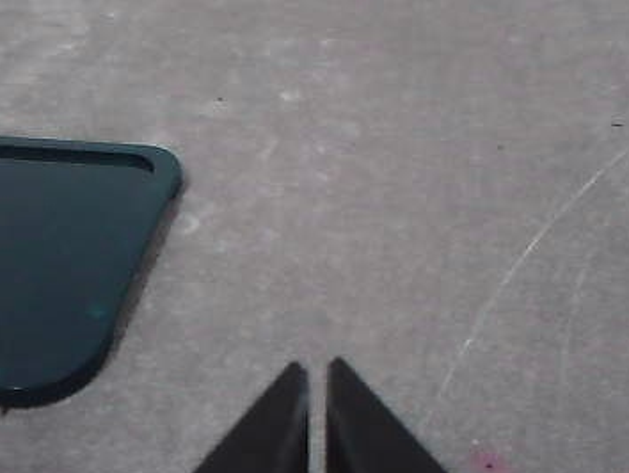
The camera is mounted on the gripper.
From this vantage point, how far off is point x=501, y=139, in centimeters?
Approximately 43.0 cm.
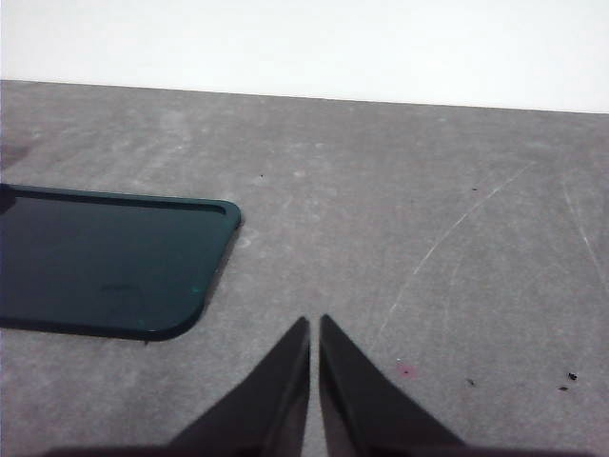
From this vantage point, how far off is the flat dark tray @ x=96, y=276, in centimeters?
Approximately 30.9 cm.
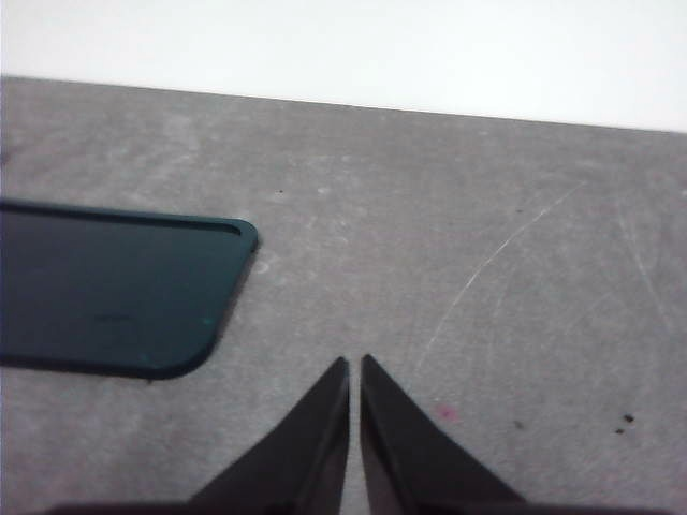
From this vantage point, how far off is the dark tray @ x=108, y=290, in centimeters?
Approximately 31.6 cm.
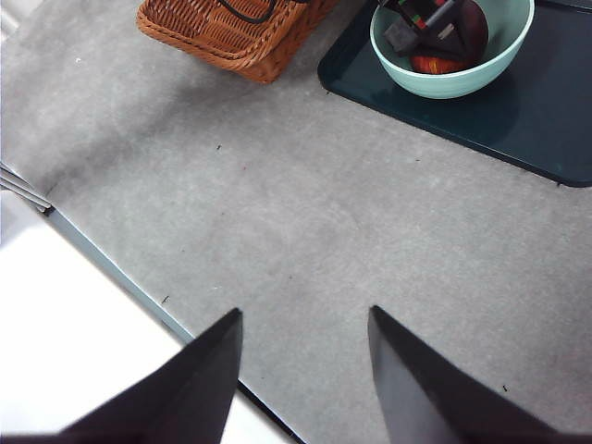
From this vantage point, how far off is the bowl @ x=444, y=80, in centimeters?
Approximately 30.4 cm.
